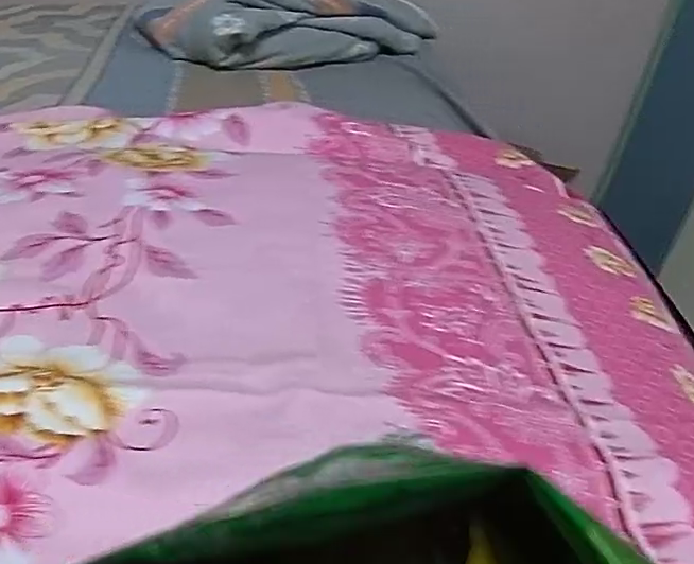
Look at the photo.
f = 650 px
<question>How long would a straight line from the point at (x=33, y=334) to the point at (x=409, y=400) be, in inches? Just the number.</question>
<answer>8.6</answer>
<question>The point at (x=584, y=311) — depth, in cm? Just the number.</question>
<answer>49.7</answer>
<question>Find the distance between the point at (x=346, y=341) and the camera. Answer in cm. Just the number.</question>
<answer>39.3</answer>
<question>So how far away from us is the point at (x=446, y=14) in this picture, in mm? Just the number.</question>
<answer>1532</answer>
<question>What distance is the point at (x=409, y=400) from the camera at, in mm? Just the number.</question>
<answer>355</answer>
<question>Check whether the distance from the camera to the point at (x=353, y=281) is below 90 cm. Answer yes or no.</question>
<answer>yes</answer>
